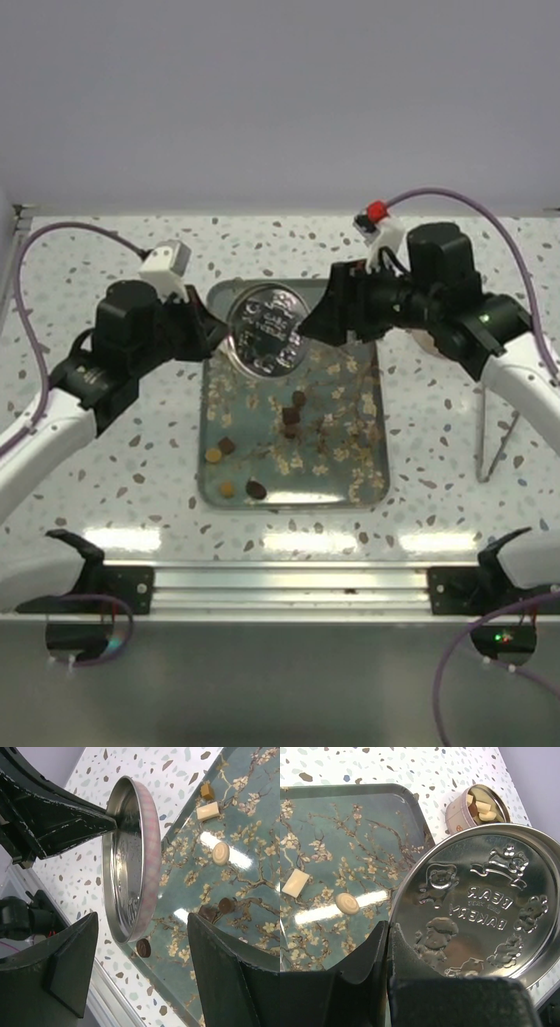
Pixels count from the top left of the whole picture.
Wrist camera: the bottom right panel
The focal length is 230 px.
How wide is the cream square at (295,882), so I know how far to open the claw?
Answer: 2.2 centimeters.
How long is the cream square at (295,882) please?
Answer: 3.7 centimeters.
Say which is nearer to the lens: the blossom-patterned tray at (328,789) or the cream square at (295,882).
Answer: The cream square.
